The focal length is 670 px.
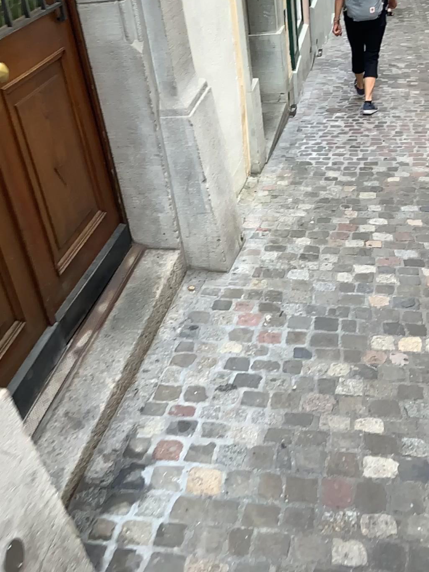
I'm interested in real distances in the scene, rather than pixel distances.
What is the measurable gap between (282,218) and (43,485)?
241 cm

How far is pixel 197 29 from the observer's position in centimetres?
330

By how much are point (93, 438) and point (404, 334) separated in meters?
1.23

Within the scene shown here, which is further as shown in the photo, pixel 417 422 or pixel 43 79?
pixel 43 79

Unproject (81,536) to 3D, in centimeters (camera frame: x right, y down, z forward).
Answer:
(-36, 68, 190)

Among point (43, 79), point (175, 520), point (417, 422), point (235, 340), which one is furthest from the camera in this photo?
point (235, 340)

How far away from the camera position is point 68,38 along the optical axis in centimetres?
249

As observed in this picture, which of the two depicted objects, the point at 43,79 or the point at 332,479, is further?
the point at 43,79

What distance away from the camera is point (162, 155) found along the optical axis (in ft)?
9.45

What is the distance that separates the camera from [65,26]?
8.09ft

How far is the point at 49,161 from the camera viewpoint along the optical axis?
7.90 feet

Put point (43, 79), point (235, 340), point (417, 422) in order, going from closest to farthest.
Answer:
point (417, 422), point (43, 79), point (235, 340)

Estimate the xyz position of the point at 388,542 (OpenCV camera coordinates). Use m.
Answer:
(0.46, 0.67, 1.78)

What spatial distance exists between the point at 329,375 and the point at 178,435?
23.1 inches

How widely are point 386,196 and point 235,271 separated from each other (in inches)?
50.9

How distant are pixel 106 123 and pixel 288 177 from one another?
5.81 feet

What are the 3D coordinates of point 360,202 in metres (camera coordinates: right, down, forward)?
(0.85, -0.48, 3.84)

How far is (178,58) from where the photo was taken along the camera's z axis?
9.11ft

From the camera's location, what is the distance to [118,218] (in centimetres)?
304

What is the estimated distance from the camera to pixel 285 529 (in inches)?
72.9

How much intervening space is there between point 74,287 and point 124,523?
99 centimetres

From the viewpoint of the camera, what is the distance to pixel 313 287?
9.73ft
